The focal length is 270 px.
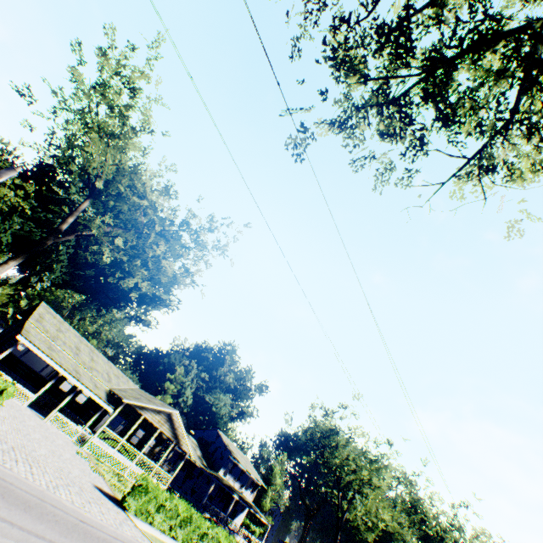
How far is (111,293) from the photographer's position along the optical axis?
64375 mm

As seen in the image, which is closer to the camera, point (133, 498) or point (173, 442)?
point (133, 498)

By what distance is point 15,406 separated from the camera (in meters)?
19.5

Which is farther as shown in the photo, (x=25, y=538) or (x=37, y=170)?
(x=37, y=170)

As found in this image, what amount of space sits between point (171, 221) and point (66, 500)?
728 inches

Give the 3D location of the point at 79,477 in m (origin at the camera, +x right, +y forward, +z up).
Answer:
(-11.36, 16.05, -12.16)

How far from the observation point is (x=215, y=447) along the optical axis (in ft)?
149

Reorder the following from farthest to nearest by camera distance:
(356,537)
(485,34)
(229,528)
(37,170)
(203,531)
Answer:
(37,170) → (229,528) → (356,537) → (203,531) → (485,34)

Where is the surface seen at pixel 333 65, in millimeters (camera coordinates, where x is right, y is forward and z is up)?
(2073, 9148, 6933)

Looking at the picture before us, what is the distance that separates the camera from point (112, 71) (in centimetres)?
1980

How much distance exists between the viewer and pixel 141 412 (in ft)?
88.1

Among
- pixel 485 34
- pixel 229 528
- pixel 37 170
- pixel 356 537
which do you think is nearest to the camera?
pixel 485 34

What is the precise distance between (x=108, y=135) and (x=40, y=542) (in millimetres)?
23611

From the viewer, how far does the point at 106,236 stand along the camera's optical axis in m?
19.2

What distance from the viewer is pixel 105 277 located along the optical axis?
175ft

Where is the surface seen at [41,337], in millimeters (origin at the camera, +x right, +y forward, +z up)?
(-20402, 24047, -5824)

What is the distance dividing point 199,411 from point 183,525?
4706 centimetres

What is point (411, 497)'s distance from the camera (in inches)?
2188

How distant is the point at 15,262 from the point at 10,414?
9.62 meters

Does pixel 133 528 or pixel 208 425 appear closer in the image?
pixel 133 528

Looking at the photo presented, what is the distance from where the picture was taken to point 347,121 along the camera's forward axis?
419 inches

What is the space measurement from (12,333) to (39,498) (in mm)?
22840

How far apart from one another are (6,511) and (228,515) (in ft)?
150
